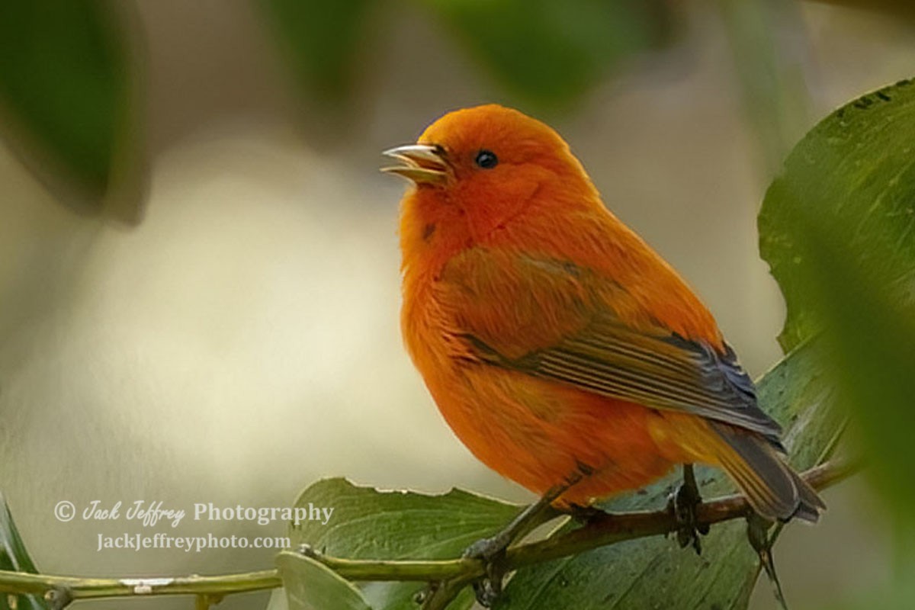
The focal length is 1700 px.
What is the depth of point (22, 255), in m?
0.314
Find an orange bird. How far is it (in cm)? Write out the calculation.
Pixel: (564, 325)
Edge pixels: (399, 149), (769, 518)
Apparent size = √((769 - 399)² + (518 - 149)²) = 523 px
Physical size ≈ 8.7 cm
Distance = focal length × physical size / apparent size = 1700 × 8.7 / 523 = 28.3 cm
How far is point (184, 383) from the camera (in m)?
0.307
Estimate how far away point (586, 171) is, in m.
0.310
